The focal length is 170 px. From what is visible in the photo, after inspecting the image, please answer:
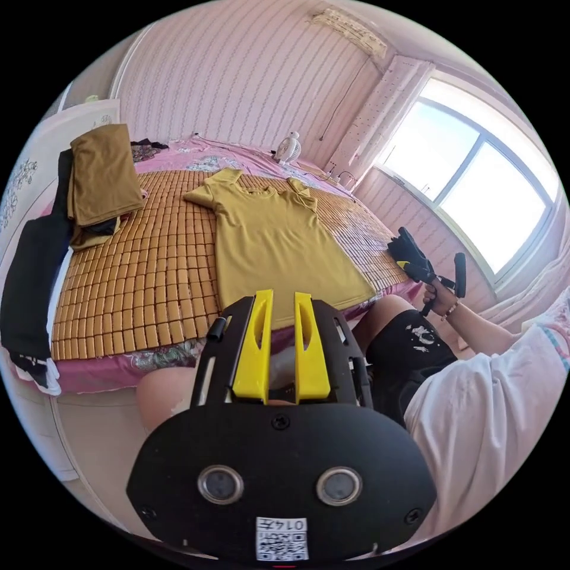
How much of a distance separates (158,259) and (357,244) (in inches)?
27.89

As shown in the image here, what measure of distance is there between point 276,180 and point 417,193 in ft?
4.900

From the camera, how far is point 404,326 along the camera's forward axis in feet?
1.249

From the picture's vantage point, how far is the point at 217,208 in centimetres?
43.4

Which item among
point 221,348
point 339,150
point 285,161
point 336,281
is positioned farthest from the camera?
point 339,150

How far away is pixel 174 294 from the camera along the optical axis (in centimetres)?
27.0

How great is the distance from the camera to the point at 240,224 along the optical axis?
44.1 cm

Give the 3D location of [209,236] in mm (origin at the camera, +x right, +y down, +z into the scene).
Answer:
(-200, -141, 388)

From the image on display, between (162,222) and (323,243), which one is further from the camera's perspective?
(323,243)

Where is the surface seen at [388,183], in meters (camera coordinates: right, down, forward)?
(1.116, -1.181, 1.415)

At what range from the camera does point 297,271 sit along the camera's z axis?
1.380ft

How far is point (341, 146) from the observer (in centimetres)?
161.7

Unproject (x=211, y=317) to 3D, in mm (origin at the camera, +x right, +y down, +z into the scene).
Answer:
(-135, 47, 278)

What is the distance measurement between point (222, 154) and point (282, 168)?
1.461 ft

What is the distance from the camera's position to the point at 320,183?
3.716 ft

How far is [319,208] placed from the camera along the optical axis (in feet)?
2.545

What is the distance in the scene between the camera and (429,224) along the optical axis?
45.99 inches

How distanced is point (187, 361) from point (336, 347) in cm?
29.0

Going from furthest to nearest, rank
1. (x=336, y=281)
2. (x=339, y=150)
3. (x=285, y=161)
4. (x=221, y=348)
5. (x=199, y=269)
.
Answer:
(x=339, y=150), (x=285, y=161), (x=336, y=281), (x=199, y=269), (x=221, y=348)

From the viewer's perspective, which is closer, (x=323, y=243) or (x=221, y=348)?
(x=221, y=348)

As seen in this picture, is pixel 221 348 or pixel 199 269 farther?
pixel 199 269

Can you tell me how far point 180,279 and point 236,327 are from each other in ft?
0.919

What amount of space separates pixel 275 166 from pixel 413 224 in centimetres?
139.2
